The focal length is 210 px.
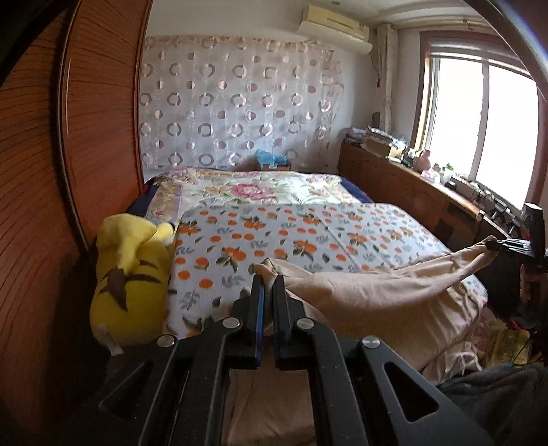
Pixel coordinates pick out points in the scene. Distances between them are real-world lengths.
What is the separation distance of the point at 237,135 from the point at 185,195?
3.862 feet

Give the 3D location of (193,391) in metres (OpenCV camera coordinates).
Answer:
(-0.021, 0.045, 0.044)

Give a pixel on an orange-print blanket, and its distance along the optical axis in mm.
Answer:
(308, 237), 420 mm

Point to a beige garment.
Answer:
(370, 292)

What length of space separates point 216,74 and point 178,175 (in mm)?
1153

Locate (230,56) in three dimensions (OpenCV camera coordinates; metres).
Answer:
(-0.364, -1.658, 1.479)

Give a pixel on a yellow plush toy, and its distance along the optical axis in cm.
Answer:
[127, 274], 36.7 cm

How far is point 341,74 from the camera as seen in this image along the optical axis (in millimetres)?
1775

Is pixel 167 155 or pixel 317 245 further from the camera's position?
pixel 167 155

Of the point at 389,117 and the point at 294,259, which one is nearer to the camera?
the point at 294,259

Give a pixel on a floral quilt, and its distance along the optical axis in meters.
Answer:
(253, 189), 1.275 meters

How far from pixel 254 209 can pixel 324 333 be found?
437 mm

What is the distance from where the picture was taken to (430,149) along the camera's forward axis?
5.049 feet

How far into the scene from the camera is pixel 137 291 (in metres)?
0.35

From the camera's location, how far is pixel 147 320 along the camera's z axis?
0.33 metres

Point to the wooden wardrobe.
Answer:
(51, 206)

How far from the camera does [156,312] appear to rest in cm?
34.6

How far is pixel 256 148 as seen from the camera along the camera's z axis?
2.09 meters

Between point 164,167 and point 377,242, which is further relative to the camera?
point 164,167

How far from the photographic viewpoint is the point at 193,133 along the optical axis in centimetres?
182.4

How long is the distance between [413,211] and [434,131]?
94.6cm

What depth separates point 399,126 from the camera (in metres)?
1.76
